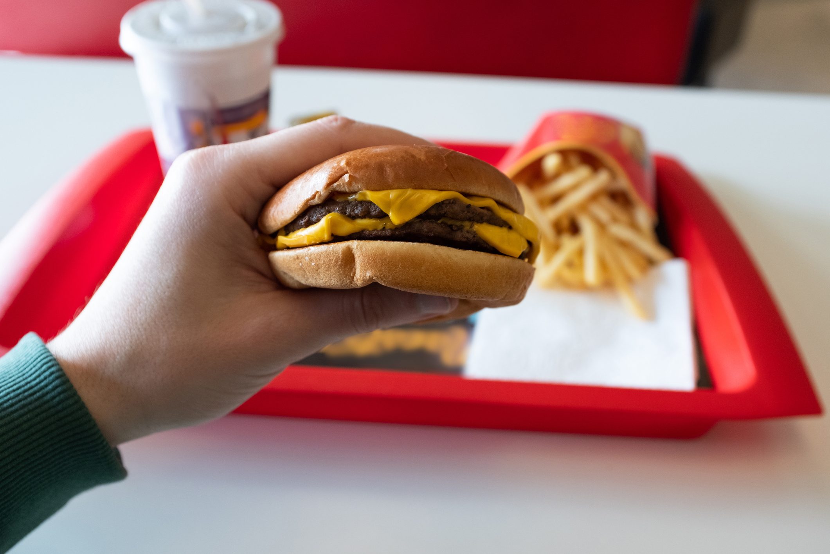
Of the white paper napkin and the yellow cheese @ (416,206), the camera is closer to the yellow cheese.
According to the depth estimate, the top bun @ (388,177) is 33 cm from the camera.
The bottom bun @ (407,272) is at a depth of 33 cm.
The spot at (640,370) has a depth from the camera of 51 cm.
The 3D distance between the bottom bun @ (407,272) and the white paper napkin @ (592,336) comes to 25 cm.
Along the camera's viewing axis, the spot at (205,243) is 35 cm out.
